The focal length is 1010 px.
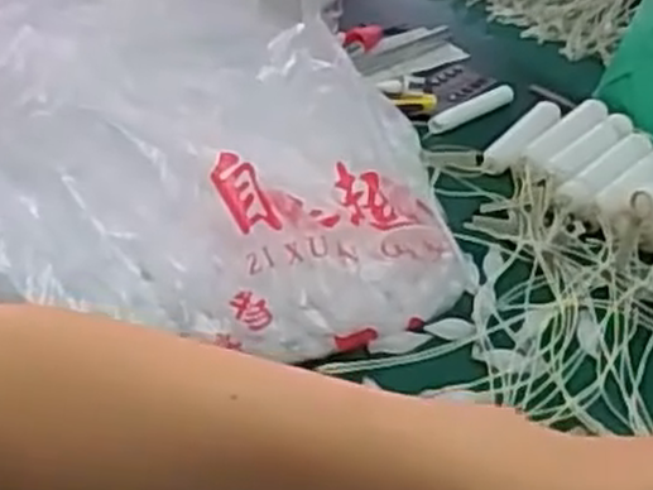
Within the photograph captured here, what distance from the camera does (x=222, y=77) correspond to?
52.6 cm

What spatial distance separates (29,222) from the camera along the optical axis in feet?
1.673

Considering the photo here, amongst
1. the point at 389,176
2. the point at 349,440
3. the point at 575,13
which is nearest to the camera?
the point at 349,440

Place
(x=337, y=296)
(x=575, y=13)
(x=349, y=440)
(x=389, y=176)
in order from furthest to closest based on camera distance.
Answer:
(x=575, y=13) → (x=389, y=176) → (x=337, y=296) → (x=349, y=440)

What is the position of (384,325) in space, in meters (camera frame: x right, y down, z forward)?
(0.029, 0.039, 0.507)

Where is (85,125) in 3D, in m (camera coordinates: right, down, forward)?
(-0.126, -0.063, 0.529)

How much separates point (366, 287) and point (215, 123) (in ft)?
0.402

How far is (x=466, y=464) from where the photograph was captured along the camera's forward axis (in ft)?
1.051

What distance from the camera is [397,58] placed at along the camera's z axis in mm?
777

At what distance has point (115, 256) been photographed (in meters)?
0.496

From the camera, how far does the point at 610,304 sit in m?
0.528

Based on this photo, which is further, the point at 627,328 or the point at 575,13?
the point at 575,13

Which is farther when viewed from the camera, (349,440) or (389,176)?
(389,176)

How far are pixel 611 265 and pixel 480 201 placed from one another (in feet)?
0.301

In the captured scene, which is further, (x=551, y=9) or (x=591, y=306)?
(x=551, y=9)

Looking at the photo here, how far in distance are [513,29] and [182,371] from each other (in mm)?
591

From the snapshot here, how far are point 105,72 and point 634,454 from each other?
1.226 ft

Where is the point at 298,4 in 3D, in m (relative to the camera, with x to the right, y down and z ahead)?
(-0.017, -0.146, 0.602)

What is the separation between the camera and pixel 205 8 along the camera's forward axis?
0.583 meters

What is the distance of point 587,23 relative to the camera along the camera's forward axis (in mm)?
838

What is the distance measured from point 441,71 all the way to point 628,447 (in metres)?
0.484

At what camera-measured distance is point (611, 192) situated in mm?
582

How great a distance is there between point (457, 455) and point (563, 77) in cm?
50.4
